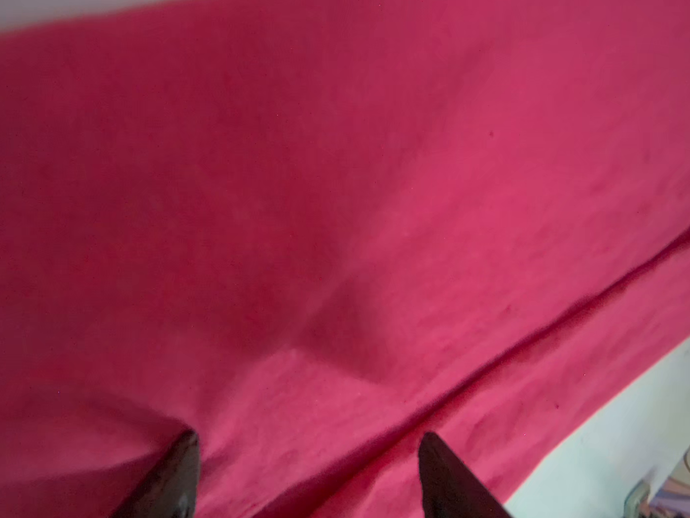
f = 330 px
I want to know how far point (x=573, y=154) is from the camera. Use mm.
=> 110 millimetres
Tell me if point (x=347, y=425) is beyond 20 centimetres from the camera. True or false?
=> false
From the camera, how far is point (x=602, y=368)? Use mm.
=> 216 millimetres
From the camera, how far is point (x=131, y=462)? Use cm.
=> 8.2 centimetres
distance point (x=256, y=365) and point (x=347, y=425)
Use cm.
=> 5.0 centimetres
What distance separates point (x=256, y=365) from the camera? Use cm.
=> 9.1 centimetres
